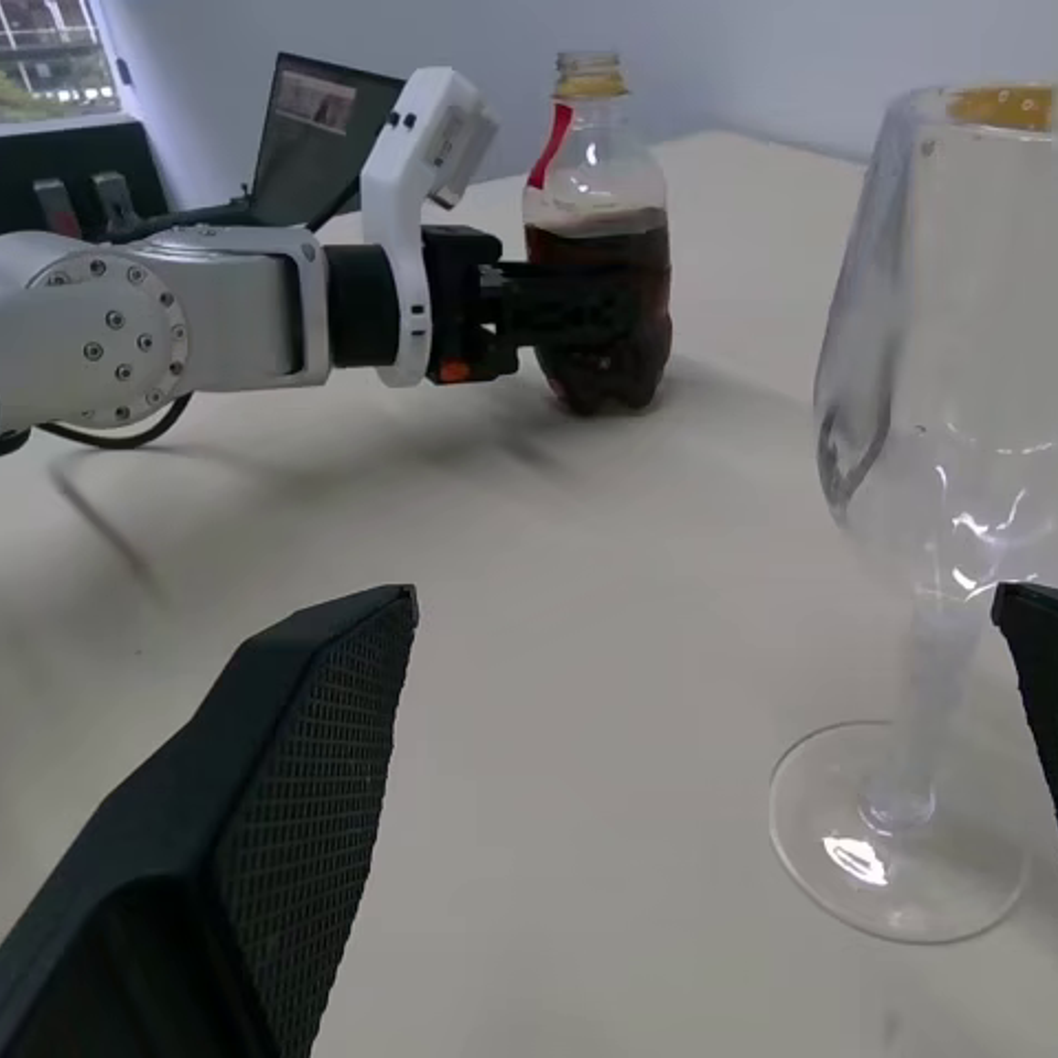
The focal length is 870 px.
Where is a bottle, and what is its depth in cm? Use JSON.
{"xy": [596, 188], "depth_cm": 37.2}
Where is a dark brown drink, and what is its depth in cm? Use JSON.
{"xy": [616, 373], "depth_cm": 40.7}
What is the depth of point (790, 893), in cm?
21.8
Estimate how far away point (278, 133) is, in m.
0.948
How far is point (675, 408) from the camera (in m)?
0.414
